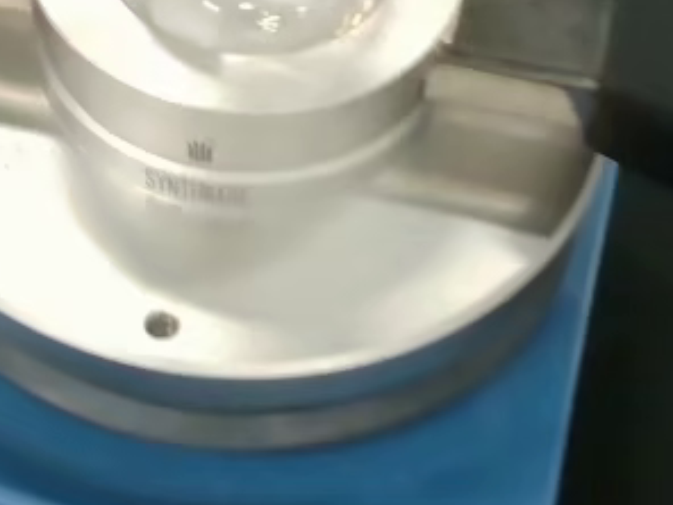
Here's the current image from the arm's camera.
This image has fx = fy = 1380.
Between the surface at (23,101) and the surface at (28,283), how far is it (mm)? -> 39 millimeters.
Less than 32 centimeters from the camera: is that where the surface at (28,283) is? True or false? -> True.
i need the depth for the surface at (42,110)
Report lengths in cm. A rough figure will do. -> 26 centimeters.
